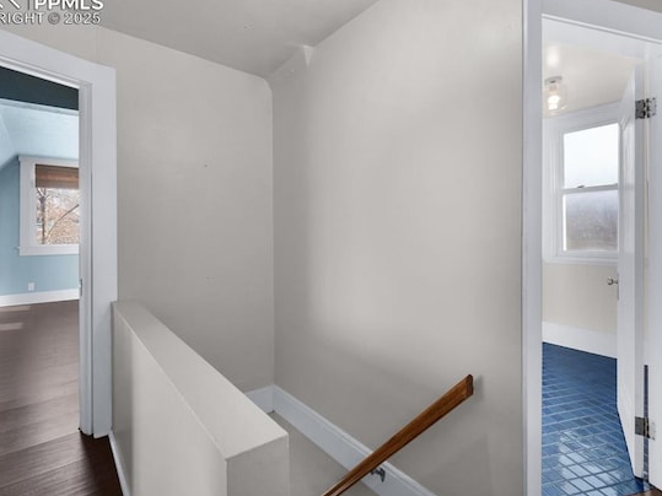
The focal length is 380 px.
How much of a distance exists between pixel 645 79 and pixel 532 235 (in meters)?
1.31

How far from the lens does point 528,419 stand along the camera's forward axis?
135 centimetres

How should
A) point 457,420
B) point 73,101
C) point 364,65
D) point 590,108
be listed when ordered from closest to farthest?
point 457,420 < point 364,65 < point 73,101 < point 590,108

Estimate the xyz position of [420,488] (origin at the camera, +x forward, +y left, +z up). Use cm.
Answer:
(181, -43, -114)

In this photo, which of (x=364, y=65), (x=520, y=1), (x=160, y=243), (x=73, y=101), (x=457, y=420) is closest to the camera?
(x=520, y=1)

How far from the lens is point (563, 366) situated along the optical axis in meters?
3.55

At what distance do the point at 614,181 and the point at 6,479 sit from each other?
5141 mm

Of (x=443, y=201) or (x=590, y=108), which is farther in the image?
(x=590, y=108)

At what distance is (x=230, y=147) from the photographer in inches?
110

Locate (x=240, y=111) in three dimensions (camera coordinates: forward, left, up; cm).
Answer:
(283, 67, 102)

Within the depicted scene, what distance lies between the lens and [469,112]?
5.05ft

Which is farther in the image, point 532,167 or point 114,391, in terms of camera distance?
point 114,391

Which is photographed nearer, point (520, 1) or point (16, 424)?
point (520, 1)

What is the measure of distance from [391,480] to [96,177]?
2328 millimetres

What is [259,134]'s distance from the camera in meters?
2.92

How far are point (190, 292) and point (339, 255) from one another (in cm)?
111

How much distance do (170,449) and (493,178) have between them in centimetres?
142

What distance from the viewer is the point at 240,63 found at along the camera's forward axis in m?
2.70

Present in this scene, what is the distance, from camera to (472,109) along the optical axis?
1530mm

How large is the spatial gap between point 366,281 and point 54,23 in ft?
7.13

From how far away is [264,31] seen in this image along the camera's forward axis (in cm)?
230

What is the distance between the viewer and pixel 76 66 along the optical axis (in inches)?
83.2

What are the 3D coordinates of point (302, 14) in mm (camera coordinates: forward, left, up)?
(2121, 157, 1320)
